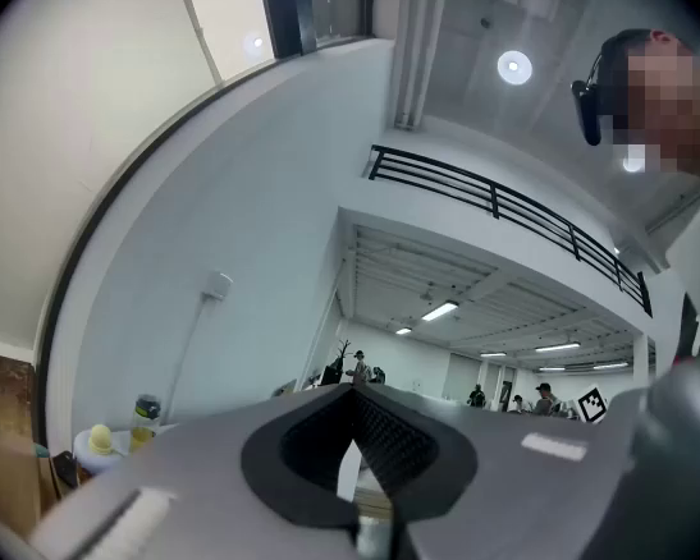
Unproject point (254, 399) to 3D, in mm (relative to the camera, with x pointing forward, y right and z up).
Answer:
(1058, -633, -778)

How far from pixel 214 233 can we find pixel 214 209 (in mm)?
78

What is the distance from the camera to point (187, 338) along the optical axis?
1.672 feet

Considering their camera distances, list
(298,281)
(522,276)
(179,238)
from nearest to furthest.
(179,238) < (298,281) < (522,276)

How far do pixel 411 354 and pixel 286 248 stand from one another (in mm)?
5903

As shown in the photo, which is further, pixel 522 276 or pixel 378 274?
pixel 378 274

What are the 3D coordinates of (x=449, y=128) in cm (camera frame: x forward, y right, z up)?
(253.3, 163.2, 253.8)

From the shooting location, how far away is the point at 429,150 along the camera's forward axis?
8.189ft

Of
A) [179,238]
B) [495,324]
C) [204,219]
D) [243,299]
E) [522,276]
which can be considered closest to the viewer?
[179,238]

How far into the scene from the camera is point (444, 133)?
2.628 m

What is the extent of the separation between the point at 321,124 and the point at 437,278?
251.0 cm

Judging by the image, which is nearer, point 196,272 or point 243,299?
point 196,272

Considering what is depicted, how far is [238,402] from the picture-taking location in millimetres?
877

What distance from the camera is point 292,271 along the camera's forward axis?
1.248 metres

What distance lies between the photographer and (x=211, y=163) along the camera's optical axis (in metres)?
0.431

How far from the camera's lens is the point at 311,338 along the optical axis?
2242mm

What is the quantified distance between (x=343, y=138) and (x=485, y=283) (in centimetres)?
238.5

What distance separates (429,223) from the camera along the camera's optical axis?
1.686 metres

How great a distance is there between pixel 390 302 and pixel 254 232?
3846 millimetres

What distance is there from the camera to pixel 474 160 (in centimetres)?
244.0

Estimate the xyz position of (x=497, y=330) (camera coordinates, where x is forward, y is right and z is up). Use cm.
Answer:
(353.8, 323.8, -108.5)

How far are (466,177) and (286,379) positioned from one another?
126.24 inches

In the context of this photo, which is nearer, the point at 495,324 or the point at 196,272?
the point at 196,272
